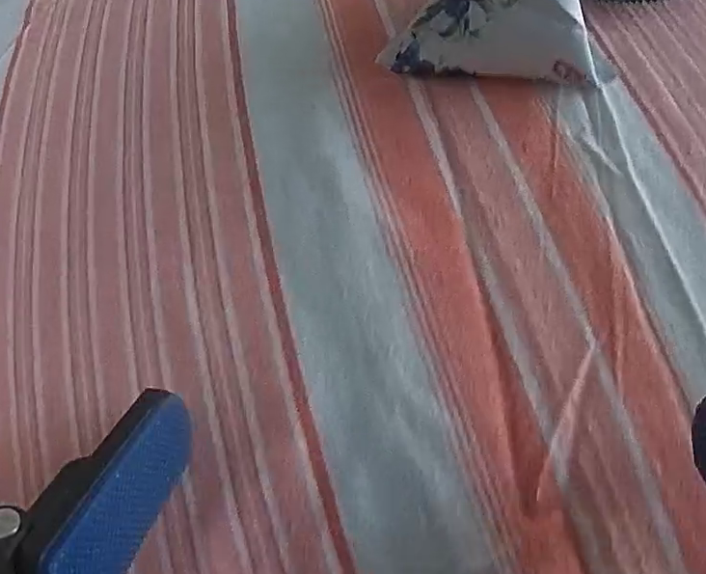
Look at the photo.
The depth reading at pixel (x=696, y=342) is 11.8 cm.
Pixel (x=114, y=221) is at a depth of 14.0 cm.
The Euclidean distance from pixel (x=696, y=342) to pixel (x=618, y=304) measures 2.1 cm.
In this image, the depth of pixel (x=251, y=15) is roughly 16.8 cm.
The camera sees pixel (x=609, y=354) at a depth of 11.9 cm.
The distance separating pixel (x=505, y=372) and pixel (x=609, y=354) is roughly 2.3 cm.
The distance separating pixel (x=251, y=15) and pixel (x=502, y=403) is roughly 13.4 cm.
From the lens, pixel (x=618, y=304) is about 12.4 cm away.
